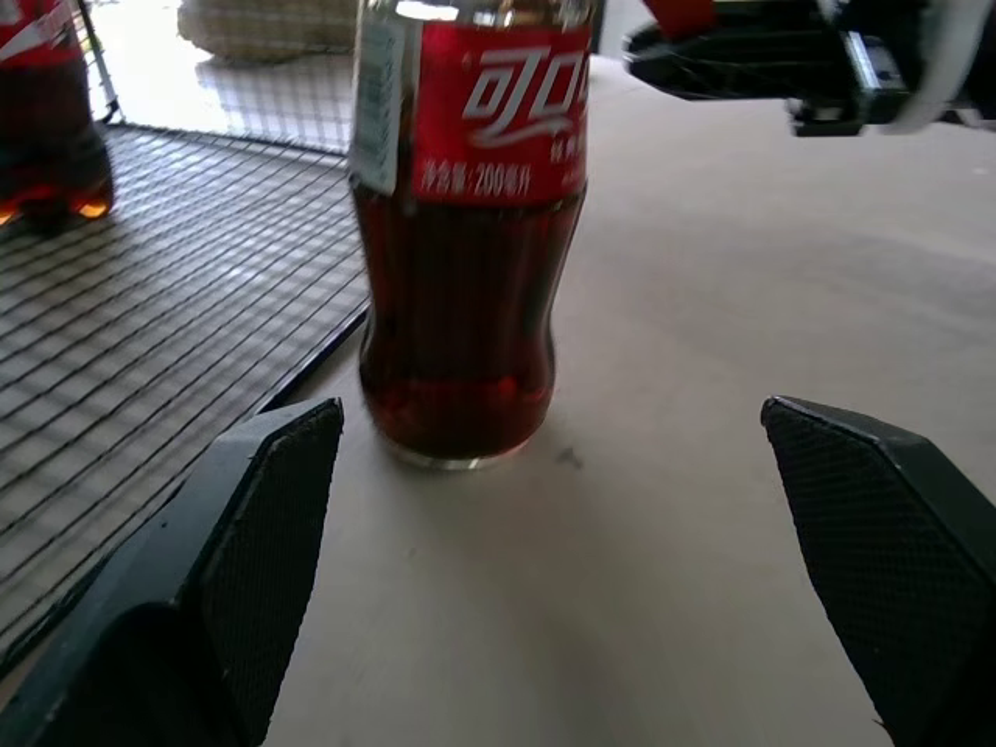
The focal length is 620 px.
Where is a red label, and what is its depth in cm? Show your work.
Location: (503, 92)
Opposite edges: (498, 206), (503, 30)
Span in pixels = √((503 − 498)² + (206 − 30)²) = 176 px
True span ≈ 3.3 cm
Depth = focal length × true span / span in pixels = 620 × 3.3 / 176 = 11.6 cm
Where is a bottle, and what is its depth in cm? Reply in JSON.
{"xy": [469, 179], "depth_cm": 12.8}
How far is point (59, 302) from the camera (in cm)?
21.4
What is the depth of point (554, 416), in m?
0.188
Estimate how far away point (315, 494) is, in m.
0.085
